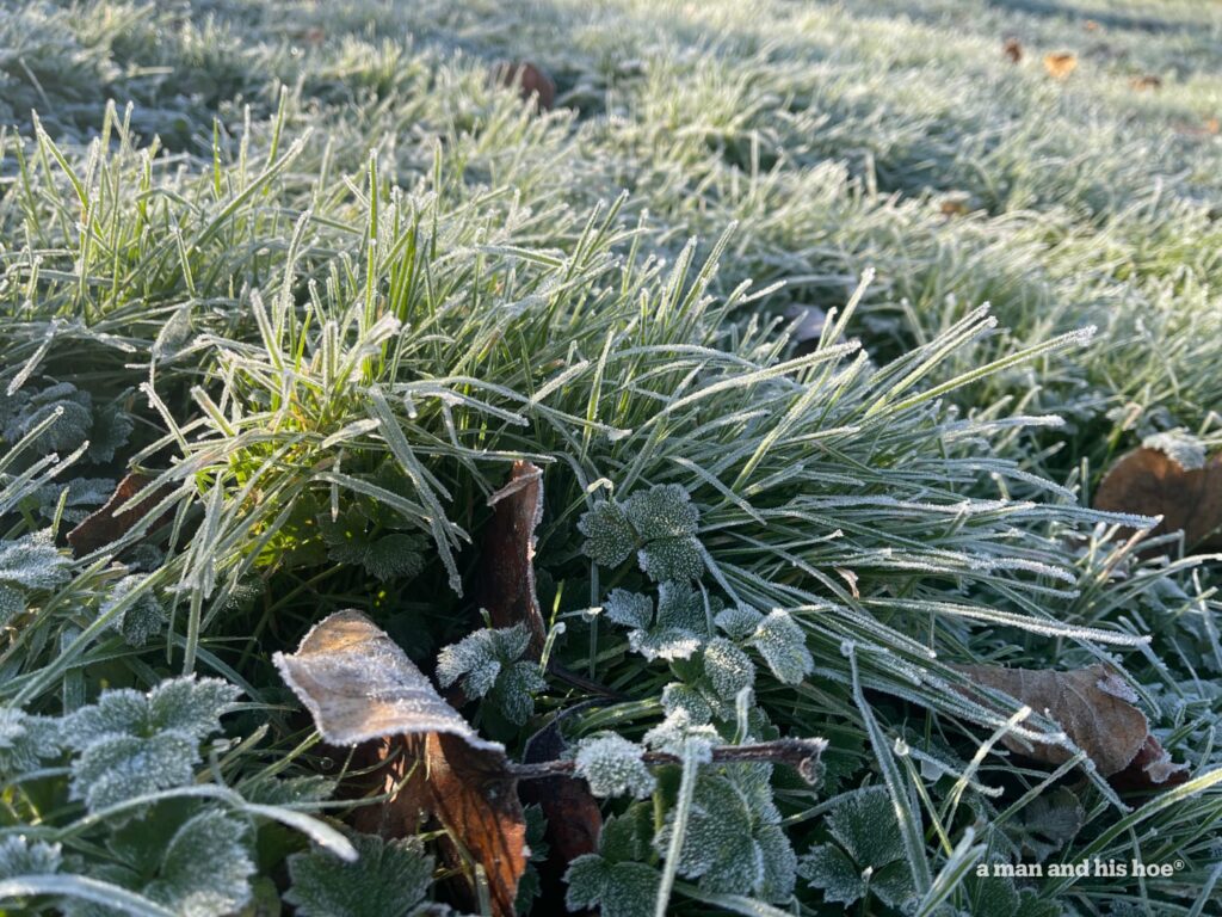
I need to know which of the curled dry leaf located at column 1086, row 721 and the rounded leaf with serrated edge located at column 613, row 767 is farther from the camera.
the curled dry leaf
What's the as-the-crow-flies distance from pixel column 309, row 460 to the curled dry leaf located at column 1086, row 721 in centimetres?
18.3 cm
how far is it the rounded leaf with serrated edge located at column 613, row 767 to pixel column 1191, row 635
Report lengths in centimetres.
21.2 cm
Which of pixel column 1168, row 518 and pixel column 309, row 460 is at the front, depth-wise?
pixel column 309, row 460
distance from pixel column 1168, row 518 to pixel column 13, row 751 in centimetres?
33.4 cm
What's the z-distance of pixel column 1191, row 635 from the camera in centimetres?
40.0 cm
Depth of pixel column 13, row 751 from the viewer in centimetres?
25.1 cm
